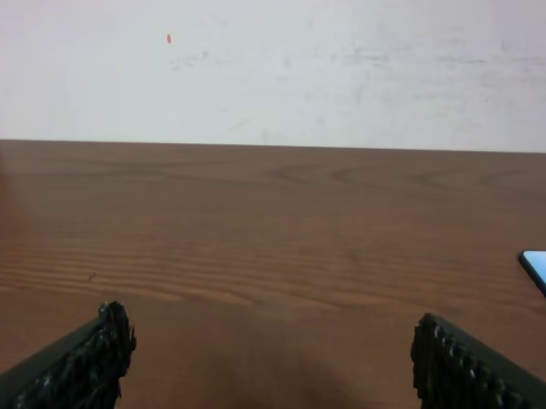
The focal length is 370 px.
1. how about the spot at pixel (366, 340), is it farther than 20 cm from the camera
Yes.
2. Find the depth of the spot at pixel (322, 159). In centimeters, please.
About 57.5 cm.
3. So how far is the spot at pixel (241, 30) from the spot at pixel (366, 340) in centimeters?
About 44.7 cm.
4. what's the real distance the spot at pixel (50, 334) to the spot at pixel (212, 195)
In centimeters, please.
About 24.1 cm.
